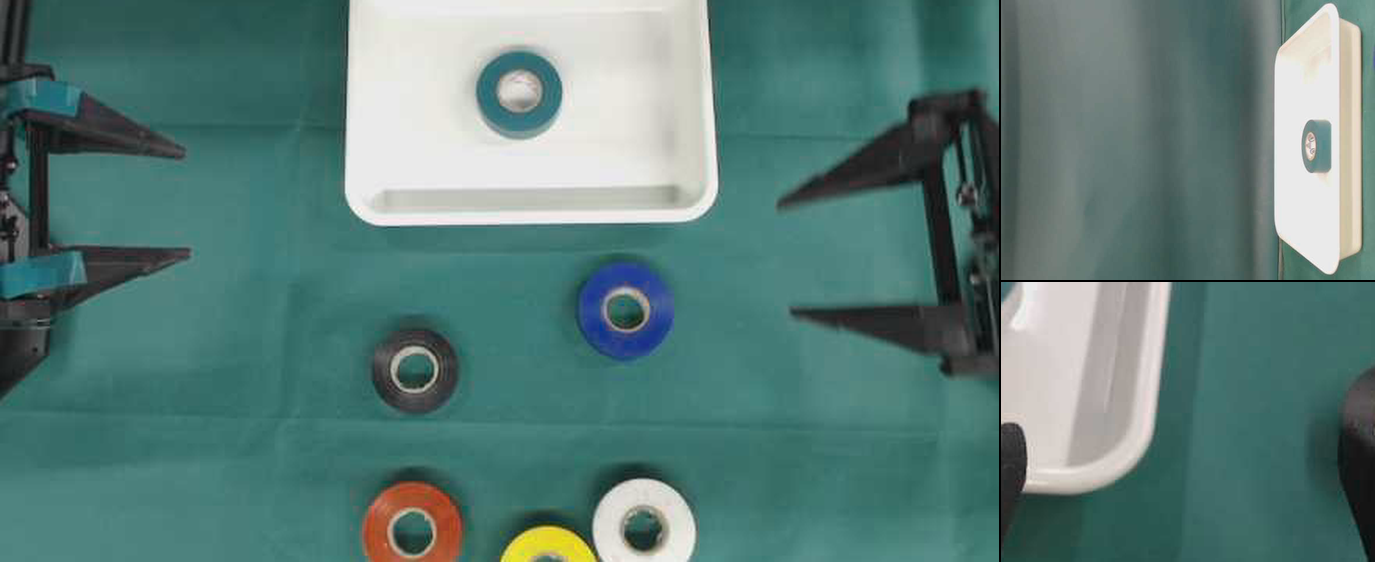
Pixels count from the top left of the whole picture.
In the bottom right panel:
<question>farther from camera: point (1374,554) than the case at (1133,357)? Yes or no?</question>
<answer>No</answer>
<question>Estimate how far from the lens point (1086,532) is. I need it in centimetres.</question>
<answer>Roughly 37.0 centimetres</answer>
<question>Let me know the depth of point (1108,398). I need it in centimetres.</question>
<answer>Roughly 40.6 centimetres</answer>
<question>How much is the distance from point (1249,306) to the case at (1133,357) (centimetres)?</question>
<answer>Roughly 7.7 centimetres</answer>
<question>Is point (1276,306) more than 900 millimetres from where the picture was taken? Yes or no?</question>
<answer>No</answer>
